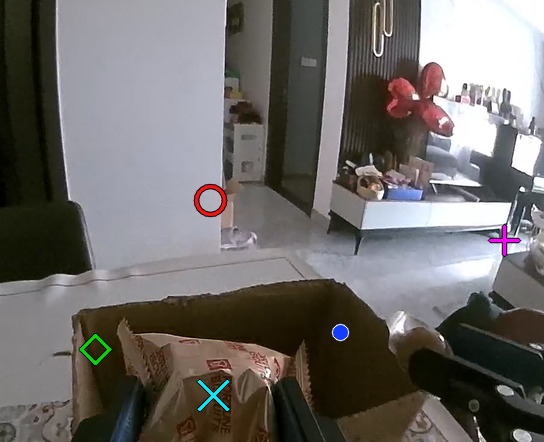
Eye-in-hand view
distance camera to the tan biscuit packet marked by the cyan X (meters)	0.10
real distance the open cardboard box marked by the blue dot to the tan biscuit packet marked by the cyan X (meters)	0.25
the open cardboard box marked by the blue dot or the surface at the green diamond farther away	open cardboard box marked by the blue dot
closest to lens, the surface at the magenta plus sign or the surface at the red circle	surface at the red circle
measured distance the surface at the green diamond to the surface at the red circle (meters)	1.24
